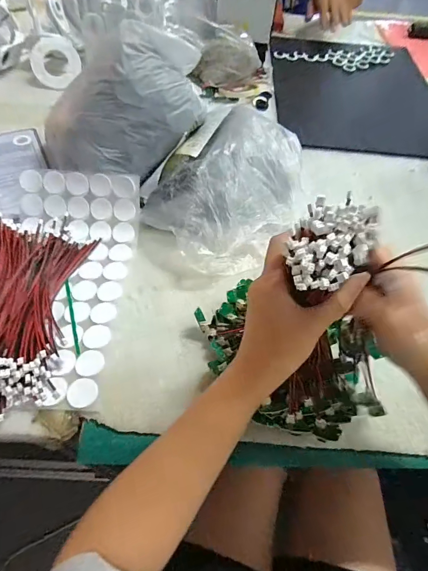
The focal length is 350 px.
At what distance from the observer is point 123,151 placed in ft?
1.505

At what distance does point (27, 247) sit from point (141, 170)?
17.9cm

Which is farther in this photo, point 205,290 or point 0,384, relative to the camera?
point 205,290

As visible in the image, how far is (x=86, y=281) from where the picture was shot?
0.429 metres

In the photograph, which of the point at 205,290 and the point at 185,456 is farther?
the point at 205,290

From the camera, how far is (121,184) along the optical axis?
1.490 ft

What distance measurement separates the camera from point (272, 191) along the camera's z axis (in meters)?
0.478

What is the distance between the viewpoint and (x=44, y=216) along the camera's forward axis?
46.8cm

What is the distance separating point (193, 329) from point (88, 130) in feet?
0.968

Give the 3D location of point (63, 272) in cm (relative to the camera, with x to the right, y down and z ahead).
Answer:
(-18.6, -1.6, 42.8)

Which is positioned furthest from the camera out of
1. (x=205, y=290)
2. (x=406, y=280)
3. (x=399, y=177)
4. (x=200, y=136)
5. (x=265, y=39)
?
(x=265, y=39)

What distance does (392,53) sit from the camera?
0.843 meters

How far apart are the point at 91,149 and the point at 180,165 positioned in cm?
11.9

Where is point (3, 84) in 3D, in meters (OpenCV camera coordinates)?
(-0.397, -0.378, 0.651)

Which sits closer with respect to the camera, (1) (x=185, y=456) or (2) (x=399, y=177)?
(1) (x=185, y=456)

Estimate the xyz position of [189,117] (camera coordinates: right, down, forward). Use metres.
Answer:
(-0.035, -0.240, 0.494)

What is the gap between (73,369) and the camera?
36.2cm

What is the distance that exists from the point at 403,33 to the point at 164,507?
1.228 m

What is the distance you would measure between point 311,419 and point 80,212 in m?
0.379

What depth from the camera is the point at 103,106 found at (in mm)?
448

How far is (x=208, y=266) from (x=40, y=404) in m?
0.244

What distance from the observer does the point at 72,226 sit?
18.08 inches

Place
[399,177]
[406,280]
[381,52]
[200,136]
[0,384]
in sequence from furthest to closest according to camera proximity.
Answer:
[381,52]
[399,177]
[200,136]
[0,384]
[406,280]
